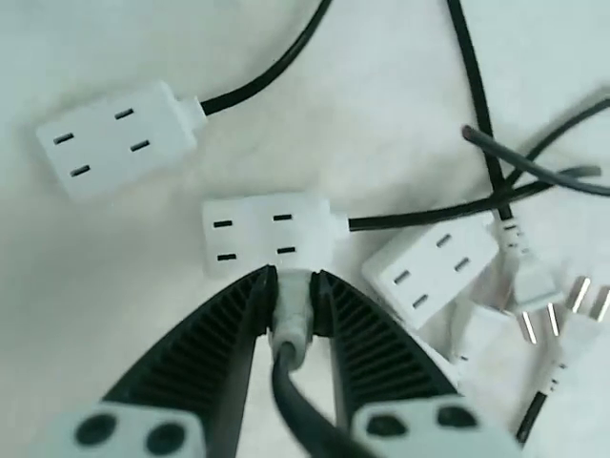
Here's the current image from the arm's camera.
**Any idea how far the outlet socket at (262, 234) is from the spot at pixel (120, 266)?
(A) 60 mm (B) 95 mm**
(A)

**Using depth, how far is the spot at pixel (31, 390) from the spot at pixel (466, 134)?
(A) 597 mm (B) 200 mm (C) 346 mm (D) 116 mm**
(B)

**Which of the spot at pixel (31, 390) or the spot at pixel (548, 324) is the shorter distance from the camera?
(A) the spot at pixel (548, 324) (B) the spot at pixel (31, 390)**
(B)

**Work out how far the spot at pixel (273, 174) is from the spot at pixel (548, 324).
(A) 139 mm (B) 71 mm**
(A)

